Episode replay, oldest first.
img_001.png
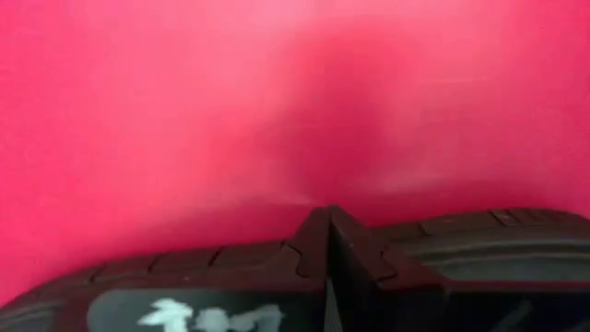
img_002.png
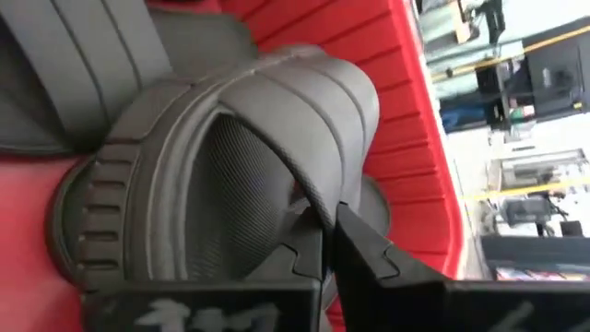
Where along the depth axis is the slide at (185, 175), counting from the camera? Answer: It's roughly 0.098 meters from the lens.
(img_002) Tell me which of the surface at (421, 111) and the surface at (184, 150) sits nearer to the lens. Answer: It looks like the surface at (184, 150) is nearer.
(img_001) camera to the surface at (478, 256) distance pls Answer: 0.096 meters from the camera.
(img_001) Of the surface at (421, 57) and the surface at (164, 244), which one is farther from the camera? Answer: That's the surface at (164, 244).
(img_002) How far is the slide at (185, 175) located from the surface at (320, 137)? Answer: Roughly 0.047 meters in a straight line.
